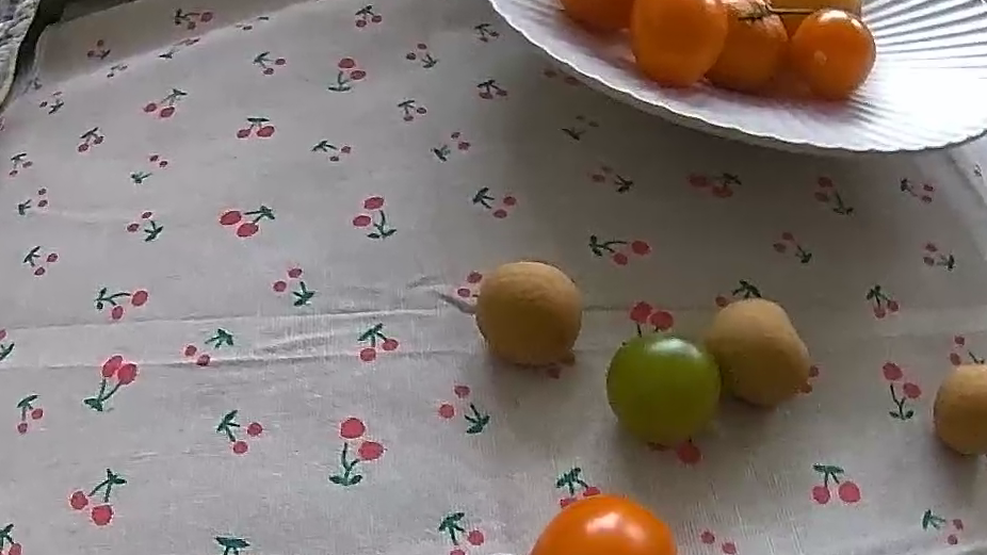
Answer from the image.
Suppose two grippers wait at opposite side edges of the image. Which one, right or left, has the longer reach to the cherry-print cloth at (191,375)?
Answer: Right.
Turning the image 90 degrees clockwise, in which half would the small orange tomato at (676,19) land, bottom or top?
Answer: Bottom.
